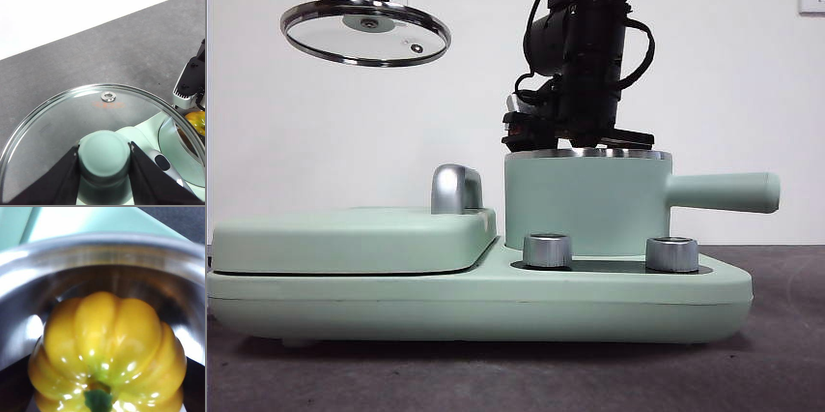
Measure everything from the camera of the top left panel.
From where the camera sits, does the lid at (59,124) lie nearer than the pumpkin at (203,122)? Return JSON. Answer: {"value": true}
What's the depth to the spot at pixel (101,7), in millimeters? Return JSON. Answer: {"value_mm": 595}
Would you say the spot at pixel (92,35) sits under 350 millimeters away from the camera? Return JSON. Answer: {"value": false}
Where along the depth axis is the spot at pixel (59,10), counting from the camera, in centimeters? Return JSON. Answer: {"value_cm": 52.4}
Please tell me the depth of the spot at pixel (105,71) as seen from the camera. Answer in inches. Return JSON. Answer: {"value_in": 21.0}
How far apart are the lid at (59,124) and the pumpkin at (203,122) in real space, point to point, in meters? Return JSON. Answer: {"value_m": 0.256}
